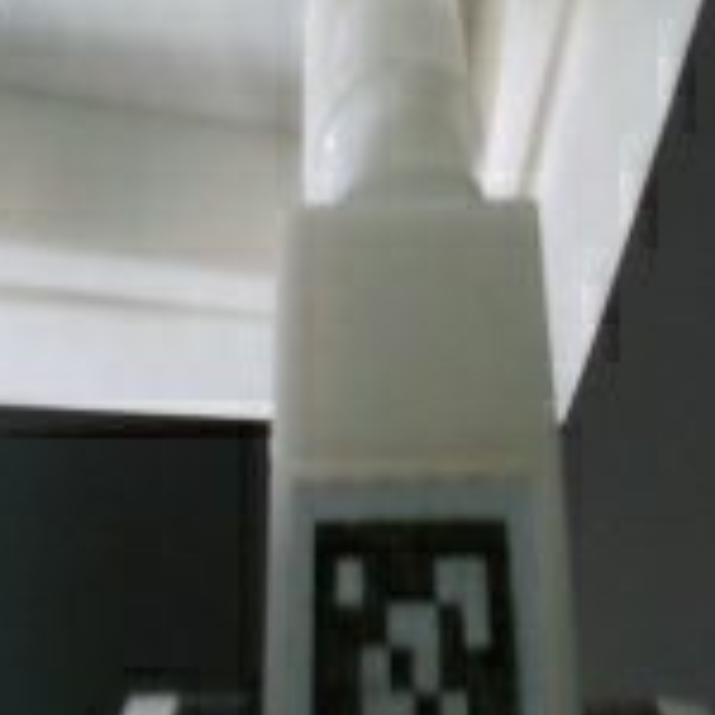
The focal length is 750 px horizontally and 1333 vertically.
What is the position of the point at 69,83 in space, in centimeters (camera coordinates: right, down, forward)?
(-6.2, -3.3, 16.4)

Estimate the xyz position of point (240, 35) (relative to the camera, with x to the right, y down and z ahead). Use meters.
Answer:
(-0.025, -0.038, 0.159)

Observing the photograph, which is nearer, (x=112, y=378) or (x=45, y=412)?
(x=112, y=378)

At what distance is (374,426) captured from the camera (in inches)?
2.94

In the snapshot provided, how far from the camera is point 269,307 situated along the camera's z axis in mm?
161

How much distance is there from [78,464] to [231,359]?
0.09 metres

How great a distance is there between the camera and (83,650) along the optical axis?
28.3cm

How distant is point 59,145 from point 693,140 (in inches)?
5.69

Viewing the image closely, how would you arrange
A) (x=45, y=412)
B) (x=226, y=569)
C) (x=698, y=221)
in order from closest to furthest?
(x=698, y=221) → (x=45, y=412) → (x=226, y=569)

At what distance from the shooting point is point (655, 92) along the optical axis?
5.42 inches

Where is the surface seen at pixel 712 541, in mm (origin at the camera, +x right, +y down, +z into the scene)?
(122, 36, 260)

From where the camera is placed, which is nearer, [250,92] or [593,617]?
[250,92]

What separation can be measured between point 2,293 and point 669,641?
9.68 inches

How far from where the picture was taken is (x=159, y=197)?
161 mm

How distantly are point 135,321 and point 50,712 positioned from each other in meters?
0.18

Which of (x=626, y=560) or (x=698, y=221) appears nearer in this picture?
(x=698, y=221)

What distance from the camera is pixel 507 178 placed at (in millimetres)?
147

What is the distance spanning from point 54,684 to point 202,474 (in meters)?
0.11

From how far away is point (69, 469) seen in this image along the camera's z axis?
0.755 feet

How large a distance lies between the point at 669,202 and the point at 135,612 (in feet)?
0.63

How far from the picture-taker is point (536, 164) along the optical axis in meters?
0.15

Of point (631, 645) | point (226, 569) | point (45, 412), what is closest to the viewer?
point (45, 412)

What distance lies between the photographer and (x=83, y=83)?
0.538ft
